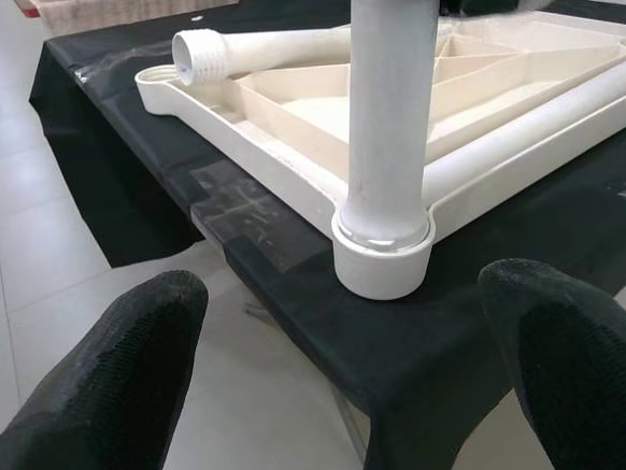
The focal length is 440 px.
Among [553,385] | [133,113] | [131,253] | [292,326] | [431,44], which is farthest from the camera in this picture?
[131,253]

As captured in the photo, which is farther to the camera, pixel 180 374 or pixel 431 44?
pixel 431 44

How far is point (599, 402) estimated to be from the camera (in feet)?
0.214

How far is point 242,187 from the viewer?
32.8 cm

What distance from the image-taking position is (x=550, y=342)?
77 mm

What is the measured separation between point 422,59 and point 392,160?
43 millimetres

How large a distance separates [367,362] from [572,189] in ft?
0.640

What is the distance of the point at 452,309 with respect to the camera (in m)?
0.232

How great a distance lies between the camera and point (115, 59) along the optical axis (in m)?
0.556

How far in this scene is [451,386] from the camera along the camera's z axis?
8.71 inches

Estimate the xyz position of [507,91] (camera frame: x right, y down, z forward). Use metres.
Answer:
(0.178, -0.131, 0.400)

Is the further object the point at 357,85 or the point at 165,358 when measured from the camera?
the point at 357,85

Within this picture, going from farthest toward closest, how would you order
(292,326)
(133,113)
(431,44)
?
(133,113), (292,326), (431,44)

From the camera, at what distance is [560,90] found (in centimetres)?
34.0

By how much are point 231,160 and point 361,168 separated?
185mm

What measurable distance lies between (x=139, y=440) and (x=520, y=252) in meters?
0.241

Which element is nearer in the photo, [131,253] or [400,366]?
[400,366]

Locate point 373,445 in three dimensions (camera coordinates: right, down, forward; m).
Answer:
(0.028, 0.099, 0.205)

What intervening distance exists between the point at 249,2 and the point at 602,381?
3.180 feet

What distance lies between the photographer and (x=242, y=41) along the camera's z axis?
38.6 centimetres

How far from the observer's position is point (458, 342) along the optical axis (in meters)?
0.219

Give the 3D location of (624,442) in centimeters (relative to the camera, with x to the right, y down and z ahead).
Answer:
(4.3, 2.9, 6.1)

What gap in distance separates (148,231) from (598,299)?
0.882 metres
